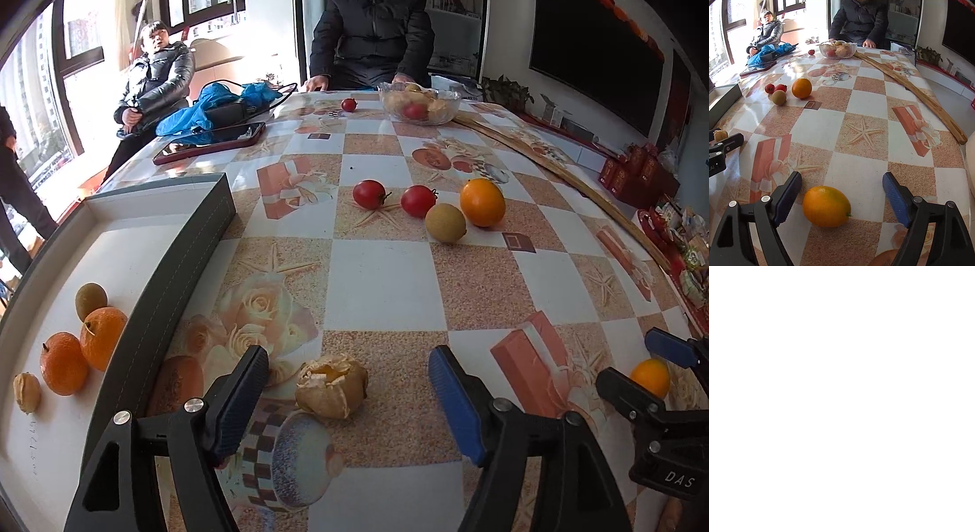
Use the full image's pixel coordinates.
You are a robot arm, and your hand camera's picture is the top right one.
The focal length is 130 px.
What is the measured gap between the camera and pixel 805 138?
14.9 cm

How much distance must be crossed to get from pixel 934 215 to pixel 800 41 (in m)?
1.953

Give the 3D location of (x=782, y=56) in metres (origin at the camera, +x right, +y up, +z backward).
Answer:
(-0.257, 0.341, -0.434)

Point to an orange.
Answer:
[826, 206]

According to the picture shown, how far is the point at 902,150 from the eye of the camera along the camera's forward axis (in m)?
0.138

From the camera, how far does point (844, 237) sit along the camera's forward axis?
0.080 m

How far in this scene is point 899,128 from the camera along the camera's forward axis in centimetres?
16.0

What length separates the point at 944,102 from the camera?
1171mm

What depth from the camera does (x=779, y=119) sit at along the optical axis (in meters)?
0.171

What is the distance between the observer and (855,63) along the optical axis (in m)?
0.320

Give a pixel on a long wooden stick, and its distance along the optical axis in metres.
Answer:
(912,88), 0.218 metres

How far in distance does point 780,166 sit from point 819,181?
0.048m

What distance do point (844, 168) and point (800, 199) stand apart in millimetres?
54

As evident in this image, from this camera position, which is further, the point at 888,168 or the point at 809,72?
the point at 809,72

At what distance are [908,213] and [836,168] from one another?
83 mm

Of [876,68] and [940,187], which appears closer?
[940,187]

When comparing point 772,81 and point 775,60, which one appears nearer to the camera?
point 772,81

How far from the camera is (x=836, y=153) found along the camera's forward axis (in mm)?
137

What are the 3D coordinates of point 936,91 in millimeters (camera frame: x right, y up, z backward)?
(1303, 598, -1318)
